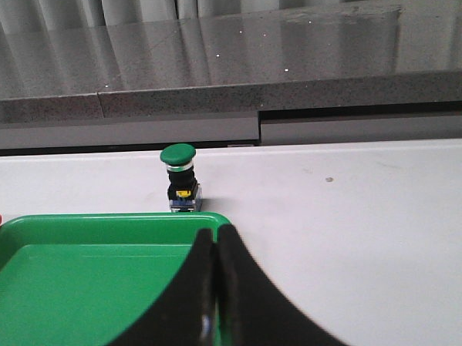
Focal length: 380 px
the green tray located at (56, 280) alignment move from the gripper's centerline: Left: 15 cm, down: 17 cm
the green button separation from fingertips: 29 cm
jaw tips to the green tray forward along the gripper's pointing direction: 20 cm
